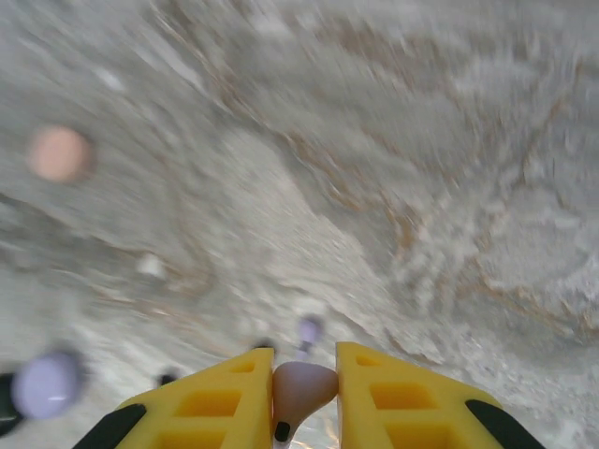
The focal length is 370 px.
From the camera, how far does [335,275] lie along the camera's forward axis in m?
0.259

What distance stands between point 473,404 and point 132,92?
1.158 feet

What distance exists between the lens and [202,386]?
2.79 inches

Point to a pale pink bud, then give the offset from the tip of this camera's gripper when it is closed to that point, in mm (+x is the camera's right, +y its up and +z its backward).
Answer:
[301,385], offset (-1, -1, 12)

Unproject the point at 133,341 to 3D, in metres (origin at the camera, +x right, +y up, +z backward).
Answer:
(-0.133, -0.093, -0.288)

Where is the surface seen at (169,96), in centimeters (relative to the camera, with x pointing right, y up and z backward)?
(-11.3, 11.1, -31.5)

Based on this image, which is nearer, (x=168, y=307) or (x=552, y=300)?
(x=552, y=300)

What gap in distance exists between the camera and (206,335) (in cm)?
27.5

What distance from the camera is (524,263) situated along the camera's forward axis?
0.760 ft

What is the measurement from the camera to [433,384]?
0.069m

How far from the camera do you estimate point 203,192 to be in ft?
0.963

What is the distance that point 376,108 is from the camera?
0.886 feet

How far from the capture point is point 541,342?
0.731 ft

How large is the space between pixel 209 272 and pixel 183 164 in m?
0.093

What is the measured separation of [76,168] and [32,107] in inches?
3.99

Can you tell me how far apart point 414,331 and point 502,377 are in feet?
0.190

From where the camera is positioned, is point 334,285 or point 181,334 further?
point 181,334

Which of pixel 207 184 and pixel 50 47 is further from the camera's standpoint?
pixel 50 47
